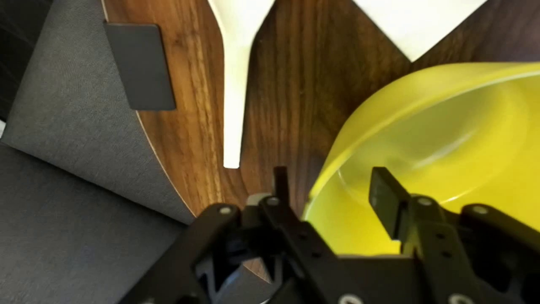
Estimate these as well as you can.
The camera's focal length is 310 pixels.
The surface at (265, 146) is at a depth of 208 mm.
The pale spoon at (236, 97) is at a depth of 173 mm.
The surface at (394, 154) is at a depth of 213 mm.
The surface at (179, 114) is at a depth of 190 mm.
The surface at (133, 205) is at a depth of 1180 mm.
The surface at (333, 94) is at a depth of 183 mm.
